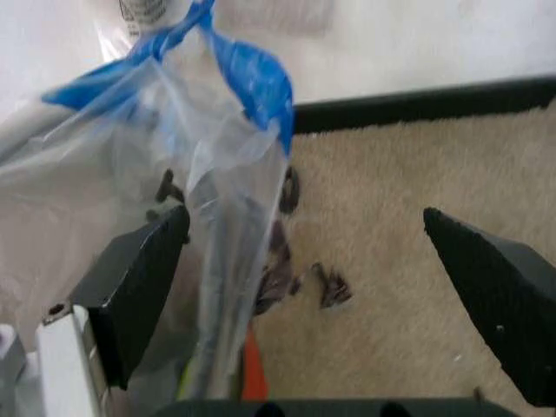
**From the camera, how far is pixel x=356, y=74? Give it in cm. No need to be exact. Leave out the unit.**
44

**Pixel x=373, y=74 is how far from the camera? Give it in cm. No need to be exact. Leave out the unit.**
44

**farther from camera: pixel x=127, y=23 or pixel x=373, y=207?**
pixel x=373, y=207

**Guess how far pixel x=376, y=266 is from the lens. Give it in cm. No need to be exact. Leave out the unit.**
40

